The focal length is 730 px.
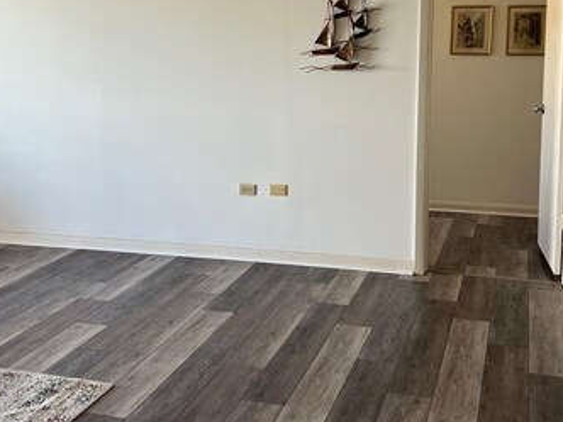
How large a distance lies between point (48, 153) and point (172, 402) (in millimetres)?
2765

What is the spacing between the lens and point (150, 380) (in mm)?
3081

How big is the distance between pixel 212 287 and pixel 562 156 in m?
2.19

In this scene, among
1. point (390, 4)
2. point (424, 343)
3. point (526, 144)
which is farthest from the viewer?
point (526, 144)

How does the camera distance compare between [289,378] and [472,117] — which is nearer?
[289,378]

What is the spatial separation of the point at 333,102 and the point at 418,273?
1.17 m

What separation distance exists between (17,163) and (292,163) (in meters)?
2.02

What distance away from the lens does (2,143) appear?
17.0 ft

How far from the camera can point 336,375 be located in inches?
124

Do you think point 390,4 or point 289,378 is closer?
point 289,378

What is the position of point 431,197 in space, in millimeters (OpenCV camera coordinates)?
(1324, -127, 6567)

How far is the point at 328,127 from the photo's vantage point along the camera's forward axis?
4555 mm

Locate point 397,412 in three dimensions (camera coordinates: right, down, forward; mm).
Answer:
(434, 754, 2846)

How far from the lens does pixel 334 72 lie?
4.48 meters

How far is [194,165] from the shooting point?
4.83 metres

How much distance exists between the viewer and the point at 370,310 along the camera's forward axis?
3929mm

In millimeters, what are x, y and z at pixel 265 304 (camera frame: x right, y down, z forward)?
(-89, 500, 4018)

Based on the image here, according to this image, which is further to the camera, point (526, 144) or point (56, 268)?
point (526, 144)

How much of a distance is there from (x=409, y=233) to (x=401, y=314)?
31.3 inches

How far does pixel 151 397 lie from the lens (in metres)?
2.93

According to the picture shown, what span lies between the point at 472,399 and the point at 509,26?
408cm

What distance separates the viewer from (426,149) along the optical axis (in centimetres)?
444

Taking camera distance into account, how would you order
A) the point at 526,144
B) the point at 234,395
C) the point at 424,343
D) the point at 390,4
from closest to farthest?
the point at 234,395
the point at 424,343
the point at 390,4
the point at 526,144
